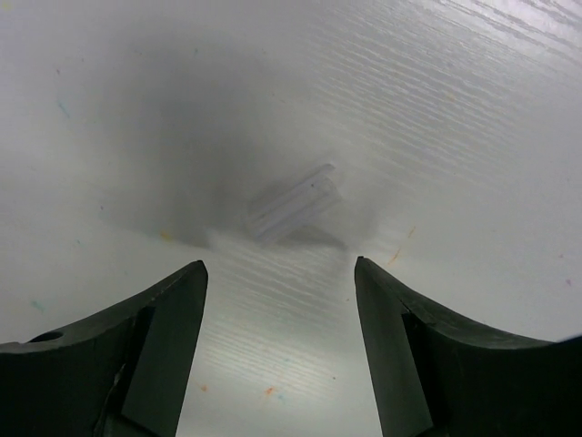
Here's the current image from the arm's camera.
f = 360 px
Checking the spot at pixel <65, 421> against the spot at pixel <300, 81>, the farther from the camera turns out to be the spot at pixel <300, 81>.
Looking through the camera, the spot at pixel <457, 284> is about 16.8 centimetres away.
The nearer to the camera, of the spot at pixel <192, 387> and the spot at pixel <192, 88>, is the spot at pixel <192, 88>.
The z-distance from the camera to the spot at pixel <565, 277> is 16.4 centimetres.
